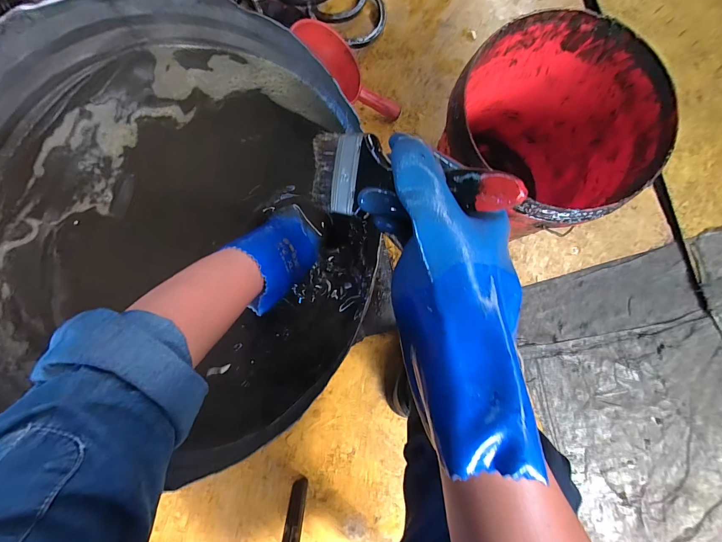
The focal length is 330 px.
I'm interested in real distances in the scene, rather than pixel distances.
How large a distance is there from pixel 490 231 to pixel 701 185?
3.075ft

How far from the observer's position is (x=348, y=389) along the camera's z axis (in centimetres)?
74.6

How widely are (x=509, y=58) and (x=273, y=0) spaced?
0.609m

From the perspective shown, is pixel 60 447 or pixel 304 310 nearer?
pixel 60 447

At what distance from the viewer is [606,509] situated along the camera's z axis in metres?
0.726

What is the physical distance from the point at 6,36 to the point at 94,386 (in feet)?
1.586

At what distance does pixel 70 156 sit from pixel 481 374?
611mm

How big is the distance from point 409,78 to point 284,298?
2.313ft

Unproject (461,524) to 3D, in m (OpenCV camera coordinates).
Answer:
(0.070, 0.179, 0.235)

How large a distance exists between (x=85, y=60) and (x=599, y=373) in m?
1.091

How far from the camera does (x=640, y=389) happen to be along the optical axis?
739 millimetres

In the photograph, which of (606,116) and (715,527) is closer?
(606,116)

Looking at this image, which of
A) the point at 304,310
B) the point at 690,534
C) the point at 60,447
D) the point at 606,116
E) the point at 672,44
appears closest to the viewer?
the point at 60,447

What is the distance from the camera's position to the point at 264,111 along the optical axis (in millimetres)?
478

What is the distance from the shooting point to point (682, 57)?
34.48 inches

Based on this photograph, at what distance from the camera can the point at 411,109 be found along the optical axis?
0.841 meters

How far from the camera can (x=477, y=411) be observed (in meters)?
0.179

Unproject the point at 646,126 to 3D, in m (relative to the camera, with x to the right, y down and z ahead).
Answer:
(0.448, -0.227, 0.535)

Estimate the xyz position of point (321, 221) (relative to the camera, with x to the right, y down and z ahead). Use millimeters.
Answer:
(-56, -70, 469)

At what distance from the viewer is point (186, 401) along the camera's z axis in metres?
0.238

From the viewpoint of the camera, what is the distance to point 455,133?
50.3cm

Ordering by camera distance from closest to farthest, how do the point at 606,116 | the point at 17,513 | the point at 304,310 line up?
the point at 17,513, the point at 304,310, the point at 606,116

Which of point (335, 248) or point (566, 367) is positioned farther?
point (566, 367)
